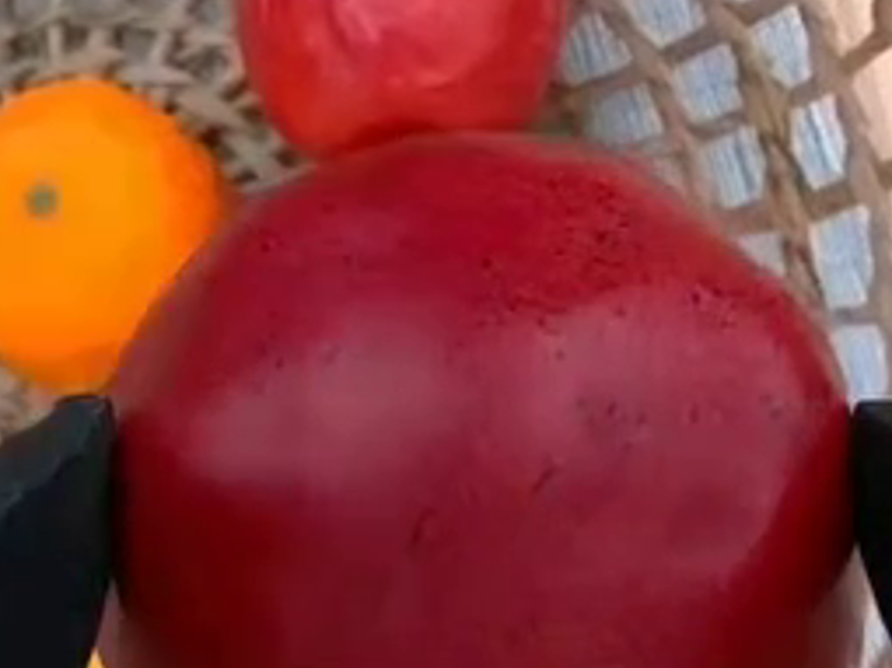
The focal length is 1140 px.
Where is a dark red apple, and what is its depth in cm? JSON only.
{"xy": [480, 641], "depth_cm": 9.0}
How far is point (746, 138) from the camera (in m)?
0.268
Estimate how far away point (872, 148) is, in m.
0.238
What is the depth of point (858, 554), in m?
0.105
